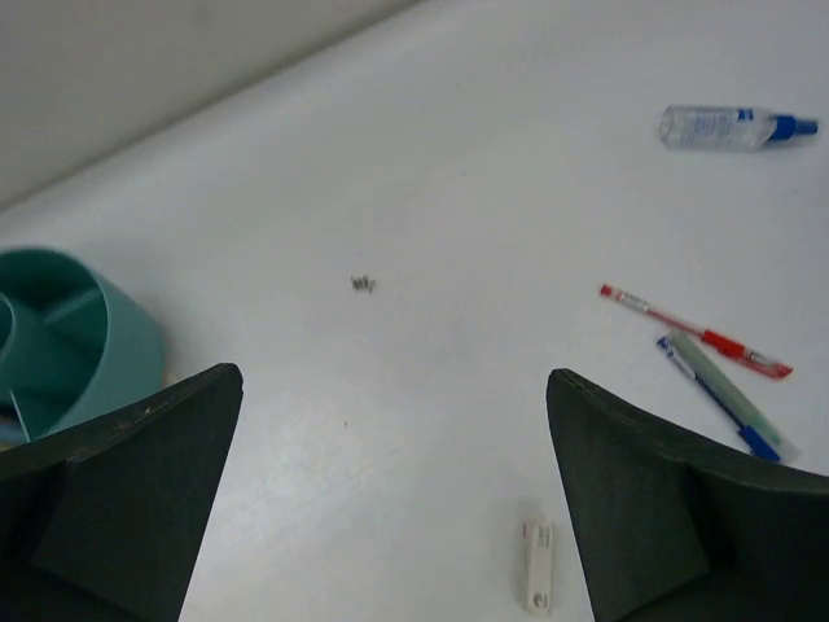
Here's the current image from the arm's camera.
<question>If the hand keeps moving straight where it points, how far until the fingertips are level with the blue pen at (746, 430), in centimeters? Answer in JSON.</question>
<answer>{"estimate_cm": 8.7}</answer>
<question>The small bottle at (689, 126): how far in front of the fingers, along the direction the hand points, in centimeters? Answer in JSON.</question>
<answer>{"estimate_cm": 33.0}</answer>
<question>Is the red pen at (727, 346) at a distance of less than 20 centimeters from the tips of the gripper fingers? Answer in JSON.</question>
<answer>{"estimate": false}</answer>
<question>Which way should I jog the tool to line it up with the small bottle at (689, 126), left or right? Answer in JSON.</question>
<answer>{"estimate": "right"}</answer>
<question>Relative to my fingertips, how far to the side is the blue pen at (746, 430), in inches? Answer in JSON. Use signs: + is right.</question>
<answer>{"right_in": 9.8}</answer>
